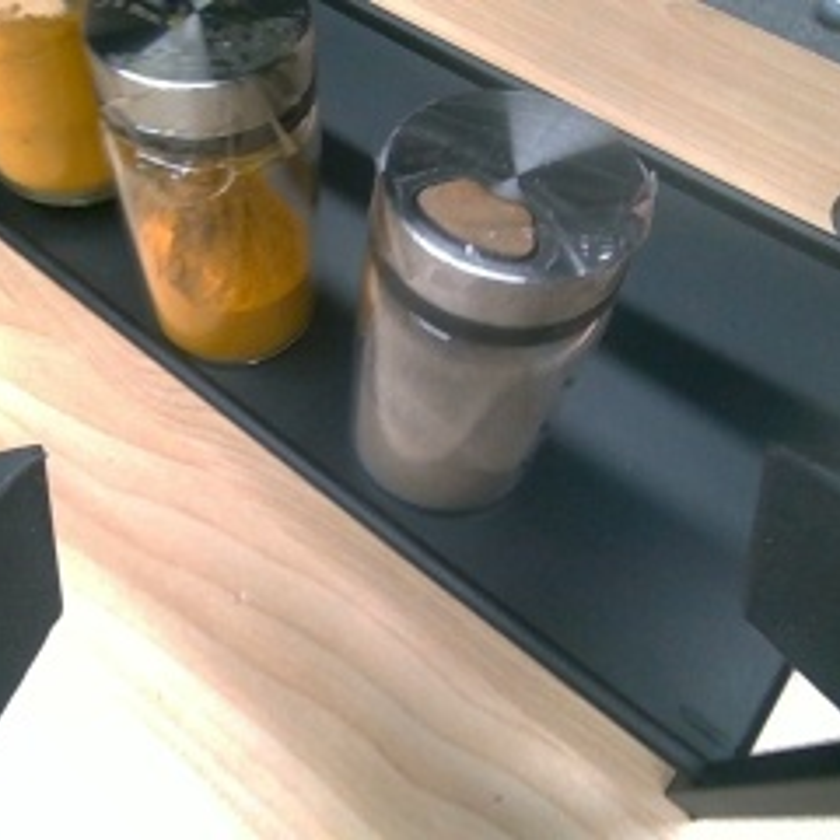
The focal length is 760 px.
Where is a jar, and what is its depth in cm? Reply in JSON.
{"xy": [201, 64], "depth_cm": 18.5}
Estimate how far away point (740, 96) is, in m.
0.363
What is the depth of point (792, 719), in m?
0.224
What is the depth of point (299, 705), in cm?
22.8
